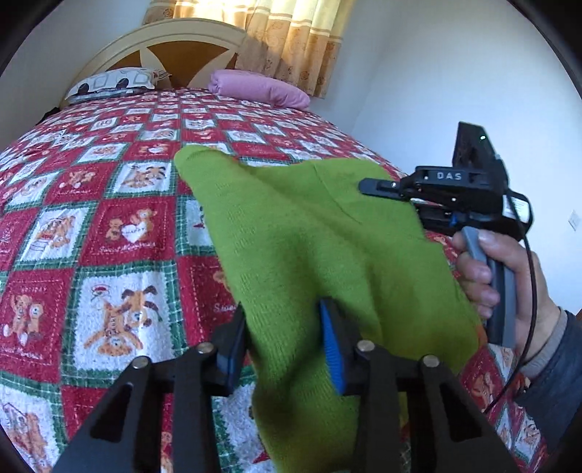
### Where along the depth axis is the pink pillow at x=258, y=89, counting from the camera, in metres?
approx. 0.936 m

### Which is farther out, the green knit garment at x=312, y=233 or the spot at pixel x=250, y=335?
the green knit garment at x=312, y=233

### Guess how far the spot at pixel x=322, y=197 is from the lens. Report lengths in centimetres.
approx. 20.7 cm

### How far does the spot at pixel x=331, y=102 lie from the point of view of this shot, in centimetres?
approx. 163.3 cm

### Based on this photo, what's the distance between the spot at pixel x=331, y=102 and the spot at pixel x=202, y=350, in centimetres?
approx. 209.5 cm

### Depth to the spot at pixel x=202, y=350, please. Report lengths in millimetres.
approx. 72 mm

